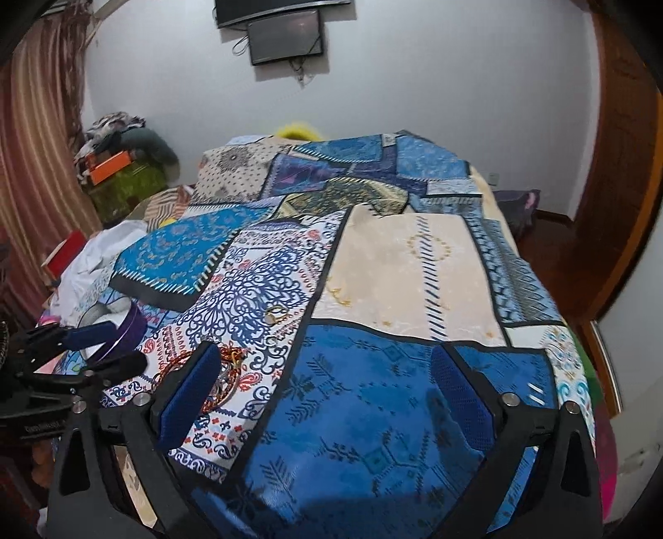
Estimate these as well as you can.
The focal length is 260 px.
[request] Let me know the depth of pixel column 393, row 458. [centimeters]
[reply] It's about 10.3 centimeters away.
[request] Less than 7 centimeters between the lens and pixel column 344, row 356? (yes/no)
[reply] no
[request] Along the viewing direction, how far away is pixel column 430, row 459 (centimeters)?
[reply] Roughly 10.3 centimeters.
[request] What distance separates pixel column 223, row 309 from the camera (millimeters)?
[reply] 200 millimeters.
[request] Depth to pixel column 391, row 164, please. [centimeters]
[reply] The camera is 61.9 centimeters from pixel column 391, row 164.
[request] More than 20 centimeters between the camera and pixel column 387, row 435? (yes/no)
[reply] no
